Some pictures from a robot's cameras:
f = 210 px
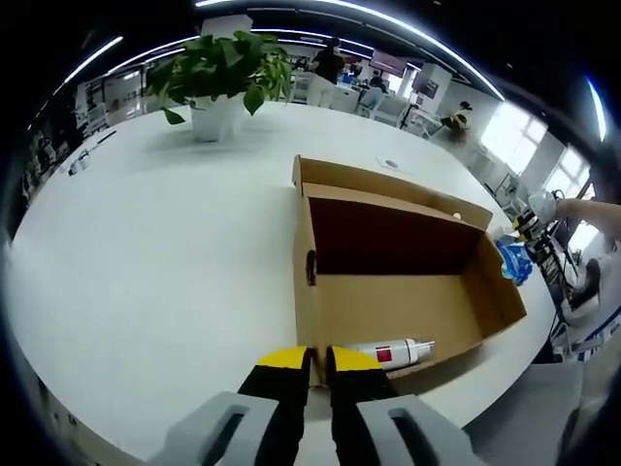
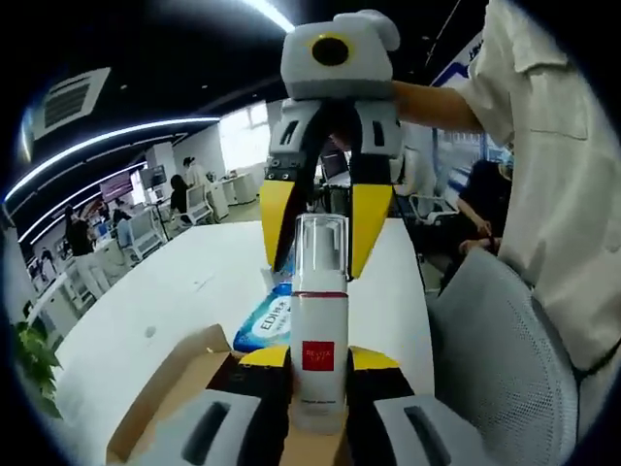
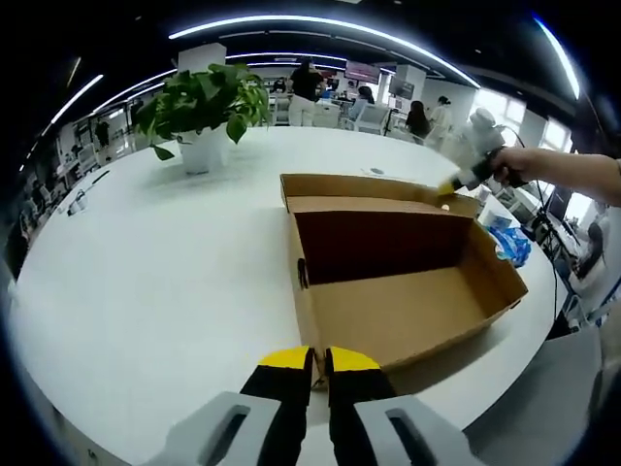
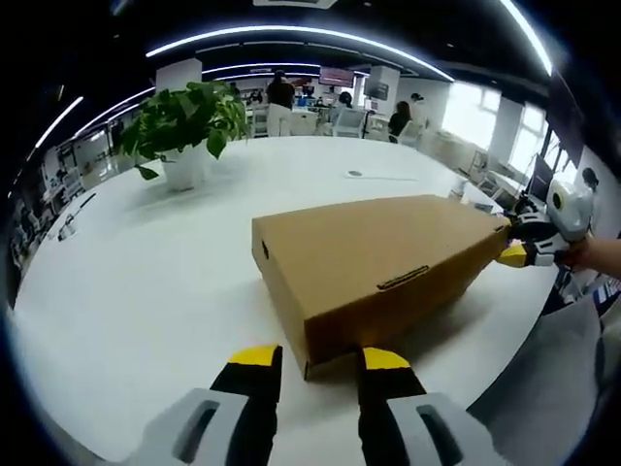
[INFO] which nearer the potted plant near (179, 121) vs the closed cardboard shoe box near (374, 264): the closed cardboard shoe box
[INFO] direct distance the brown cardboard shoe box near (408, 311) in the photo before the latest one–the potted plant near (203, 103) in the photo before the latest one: 0.512 m
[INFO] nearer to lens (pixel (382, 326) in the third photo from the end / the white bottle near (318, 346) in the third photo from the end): the white bottle near (318, 346) in the third photo from the end
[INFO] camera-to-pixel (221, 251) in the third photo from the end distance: 0.689 m
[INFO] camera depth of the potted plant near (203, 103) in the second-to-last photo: 0.282 m
